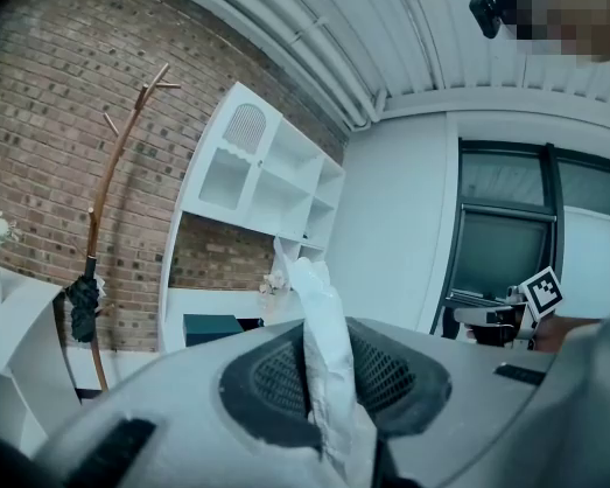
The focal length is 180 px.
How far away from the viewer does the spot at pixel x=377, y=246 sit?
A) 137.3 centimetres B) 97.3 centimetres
A)

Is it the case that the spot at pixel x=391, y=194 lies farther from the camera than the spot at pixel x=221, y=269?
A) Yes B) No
A)

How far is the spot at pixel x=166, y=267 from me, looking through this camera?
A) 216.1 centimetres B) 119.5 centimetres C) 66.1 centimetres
C)

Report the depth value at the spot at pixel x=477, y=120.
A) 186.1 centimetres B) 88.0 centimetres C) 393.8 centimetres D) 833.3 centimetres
B)

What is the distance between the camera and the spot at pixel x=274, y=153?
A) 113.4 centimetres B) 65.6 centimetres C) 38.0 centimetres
A)

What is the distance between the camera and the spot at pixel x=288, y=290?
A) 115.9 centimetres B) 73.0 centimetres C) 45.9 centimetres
A)

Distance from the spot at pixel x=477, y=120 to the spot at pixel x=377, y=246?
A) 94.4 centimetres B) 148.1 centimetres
B)

